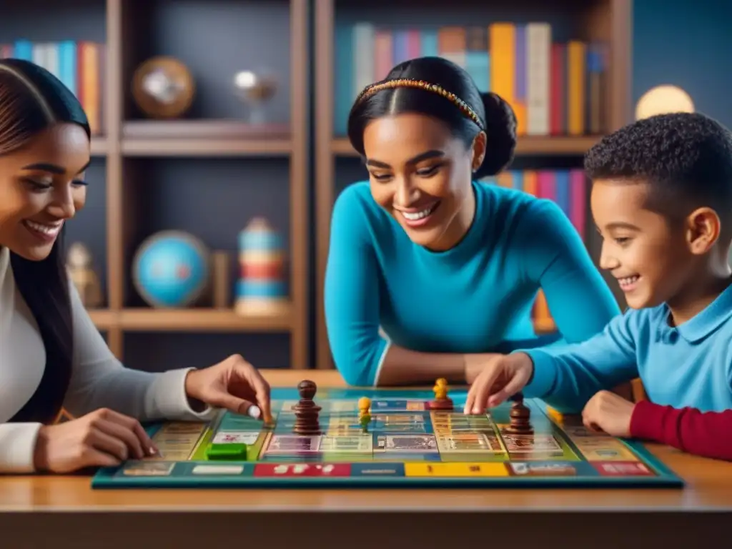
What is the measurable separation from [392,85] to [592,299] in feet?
1.59

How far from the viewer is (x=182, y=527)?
2.65 feet

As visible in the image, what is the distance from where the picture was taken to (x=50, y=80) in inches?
40.1

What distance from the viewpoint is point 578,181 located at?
2596 millimetres

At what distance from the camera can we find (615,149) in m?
1.08

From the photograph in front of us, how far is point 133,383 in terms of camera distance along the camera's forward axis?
4.02ft

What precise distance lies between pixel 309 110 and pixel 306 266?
18.5 inches

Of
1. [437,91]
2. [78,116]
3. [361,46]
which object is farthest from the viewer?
[361,46]

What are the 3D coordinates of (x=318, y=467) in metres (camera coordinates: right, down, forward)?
(-0.05, 0.19, 0.91)

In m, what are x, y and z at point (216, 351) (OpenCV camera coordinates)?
(-0.48, 0.25, 3.05)

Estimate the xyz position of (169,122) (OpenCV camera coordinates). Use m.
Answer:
(-0.57, -0.44, 2.74)

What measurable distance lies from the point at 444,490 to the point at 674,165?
0.45 metres

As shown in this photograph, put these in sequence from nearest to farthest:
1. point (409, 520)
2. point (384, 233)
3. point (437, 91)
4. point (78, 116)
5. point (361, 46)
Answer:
1. point (409, 520)
2. point (78, 116)
3. point (437, 91)
4. point (384, 233)
5. point (361, 46)

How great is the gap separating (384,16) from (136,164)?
2.93 ft

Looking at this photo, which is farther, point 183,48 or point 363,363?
point 183,48

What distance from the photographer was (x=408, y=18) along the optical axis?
9.47 ft

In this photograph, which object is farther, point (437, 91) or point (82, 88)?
point (82, 88)

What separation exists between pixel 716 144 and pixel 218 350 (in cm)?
222

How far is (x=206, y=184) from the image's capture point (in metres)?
2.98

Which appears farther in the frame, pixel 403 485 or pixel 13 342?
pixel 13 342

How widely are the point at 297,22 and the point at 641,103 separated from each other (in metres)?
1.05

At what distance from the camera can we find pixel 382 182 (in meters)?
1.29

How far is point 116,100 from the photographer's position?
273 centimetres
